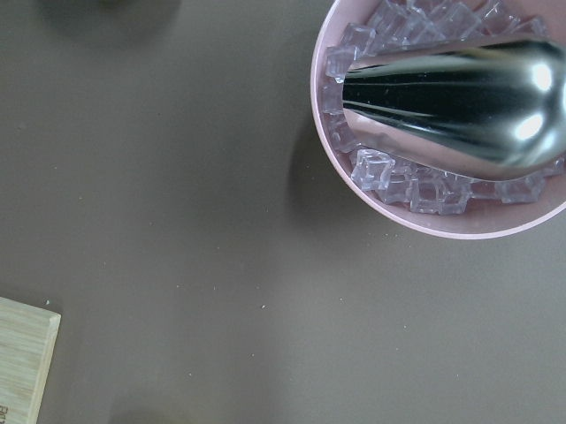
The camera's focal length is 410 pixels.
How much more depth does point [170, 96] have than point [336, 72], in millimetres? Tell me briefly.
Answer: Estimated 81 mm.
Please report the distance between the lens and point [109, 110]. Use millimetres. Tell me briefly.
Answer: I'd say 368 mm.
Give the 3D distance separating point [404, 402] and point [336, 72]. Use millimetres. Tell me briefly.
Answer: I'd say 282 mm.
How far does the camera sit from point [404, 402], in millimetres? Tell me briefly.
Answer: 357 mm from the camera.
What's the camera's distance to point [216, 313], in millimetres? Tell me briefly.
Answer: 363 mm, roughly.
Report the point-to-point distance between point [109, 110] and point [317, 203]. Use millimetres. Tell me briefly.
Answer: Roughly 204 mm.
